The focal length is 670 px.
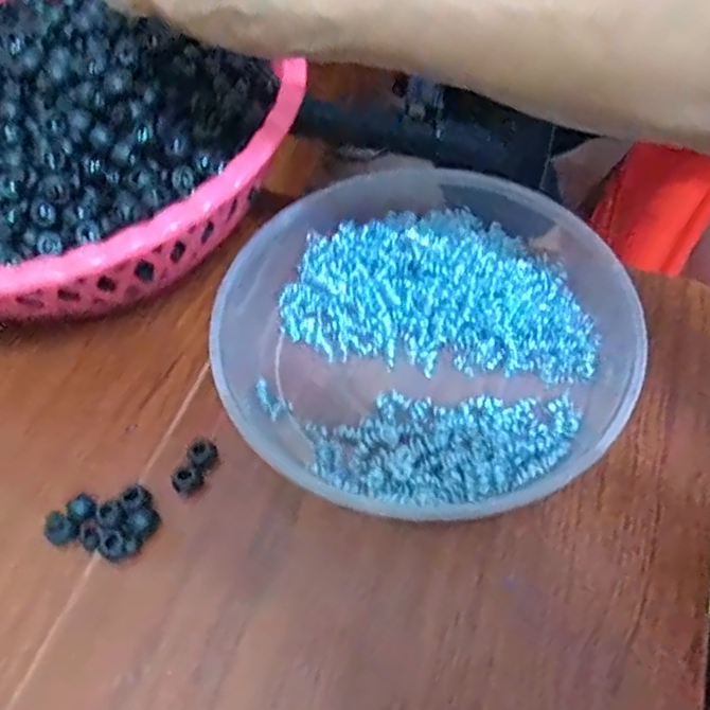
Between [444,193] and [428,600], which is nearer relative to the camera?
[428,600]

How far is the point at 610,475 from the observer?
1.132 feet

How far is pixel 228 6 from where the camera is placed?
259 millimetres

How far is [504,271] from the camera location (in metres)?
0.390

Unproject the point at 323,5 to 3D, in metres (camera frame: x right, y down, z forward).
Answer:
(-0.012, -0.134, 0.256)

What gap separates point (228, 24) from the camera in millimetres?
266

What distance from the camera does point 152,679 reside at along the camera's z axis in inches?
12.25

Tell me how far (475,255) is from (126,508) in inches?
9.26

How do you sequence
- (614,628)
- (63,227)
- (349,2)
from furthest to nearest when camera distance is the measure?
(63,227), (614,628), (349,2)

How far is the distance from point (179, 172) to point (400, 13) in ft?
0.518

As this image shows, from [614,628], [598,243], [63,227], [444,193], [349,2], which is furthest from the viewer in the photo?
[444,193]

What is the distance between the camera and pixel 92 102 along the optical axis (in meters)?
0.350

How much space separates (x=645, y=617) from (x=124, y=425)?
290mm

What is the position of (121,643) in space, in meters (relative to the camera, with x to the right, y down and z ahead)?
(-0.112, 0.138, 0.320)

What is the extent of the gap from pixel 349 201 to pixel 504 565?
0.244 metres

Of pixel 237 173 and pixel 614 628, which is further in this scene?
pixel 237 173

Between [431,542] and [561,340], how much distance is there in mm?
136

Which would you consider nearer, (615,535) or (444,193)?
(615,535)

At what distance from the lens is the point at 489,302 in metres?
0.382

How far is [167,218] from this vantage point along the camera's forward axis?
0.336 m

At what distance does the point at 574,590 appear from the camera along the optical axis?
1.039 ft

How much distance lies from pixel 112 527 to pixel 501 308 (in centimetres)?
23.9

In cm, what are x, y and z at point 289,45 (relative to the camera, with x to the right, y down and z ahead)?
(-2.6, -12.4, 26.7)
